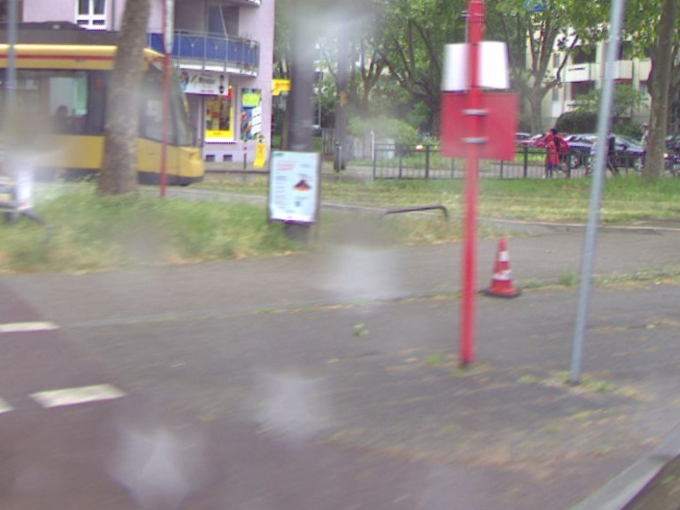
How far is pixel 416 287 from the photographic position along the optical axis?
933cm

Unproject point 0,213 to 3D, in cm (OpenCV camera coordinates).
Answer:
(-448, -47, 1220)

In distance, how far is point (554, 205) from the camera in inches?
761

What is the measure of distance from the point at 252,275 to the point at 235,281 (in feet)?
1.59

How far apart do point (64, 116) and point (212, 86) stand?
1677cm

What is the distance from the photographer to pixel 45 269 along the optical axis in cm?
945

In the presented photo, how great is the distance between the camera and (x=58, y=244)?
10.0 metres

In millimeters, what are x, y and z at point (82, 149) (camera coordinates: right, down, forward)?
(-5061, -1948, 18381)

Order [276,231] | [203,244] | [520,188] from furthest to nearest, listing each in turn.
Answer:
1. [520,188]
2. [276,231]
3. [203,244]

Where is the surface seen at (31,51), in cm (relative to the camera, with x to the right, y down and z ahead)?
(-611, -387, 1817)

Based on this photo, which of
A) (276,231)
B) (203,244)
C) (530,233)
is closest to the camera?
(203,244)

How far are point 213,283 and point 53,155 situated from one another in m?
10.5

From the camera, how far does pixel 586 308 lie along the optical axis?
906 centimetres

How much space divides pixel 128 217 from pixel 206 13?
24.1 metres

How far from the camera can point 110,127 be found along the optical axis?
1358 centimetres

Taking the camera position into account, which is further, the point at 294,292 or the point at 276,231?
the point at 276,231

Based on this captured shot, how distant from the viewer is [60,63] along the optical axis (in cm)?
1819

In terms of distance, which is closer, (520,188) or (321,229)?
(321,229)

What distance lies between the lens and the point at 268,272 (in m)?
9.87

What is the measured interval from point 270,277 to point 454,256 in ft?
9.70

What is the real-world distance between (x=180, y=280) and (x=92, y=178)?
21.2 feet

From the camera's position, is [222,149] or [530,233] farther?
[222,149]

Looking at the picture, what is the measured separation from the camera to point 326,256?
1139cm
